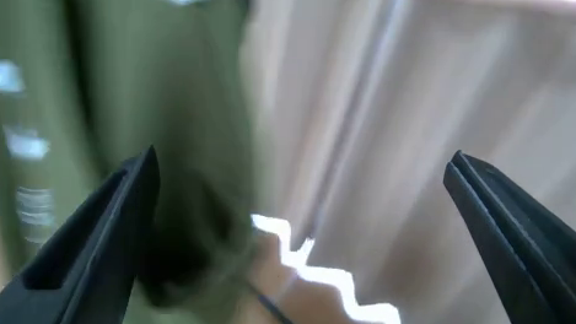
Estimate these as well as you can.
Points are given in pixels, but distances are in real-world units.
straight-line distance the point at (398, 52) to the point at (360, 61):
7.4 cm
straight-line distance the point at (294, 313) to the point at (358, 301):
18.1 cm
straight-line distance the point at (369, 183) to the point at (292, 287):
39.3 cm
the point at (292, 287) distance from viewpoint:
107.2 cm
